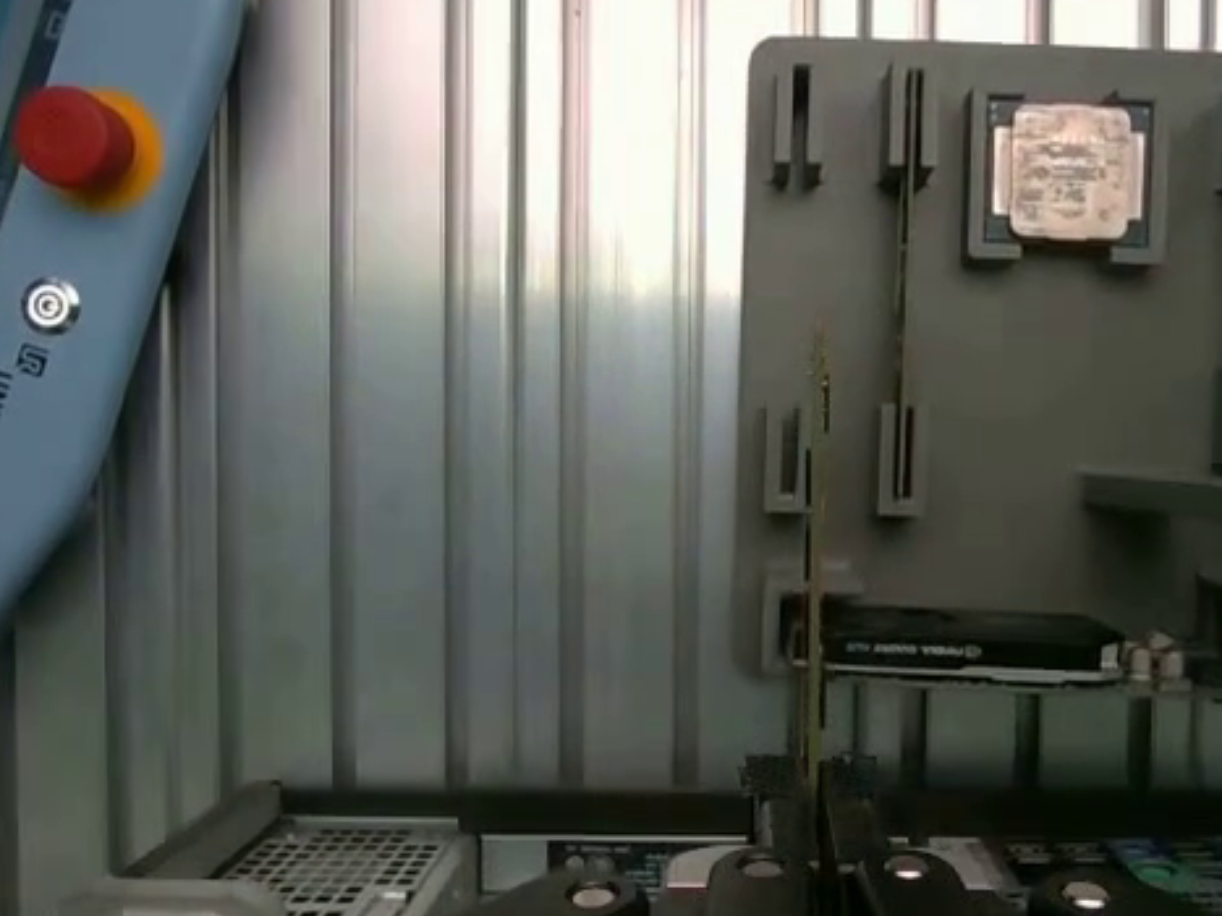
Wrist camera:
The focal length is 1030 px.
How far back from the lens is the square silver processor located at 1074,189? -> around 334 millimetres
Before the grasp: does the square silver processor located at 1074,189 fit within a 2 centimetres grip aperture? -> no
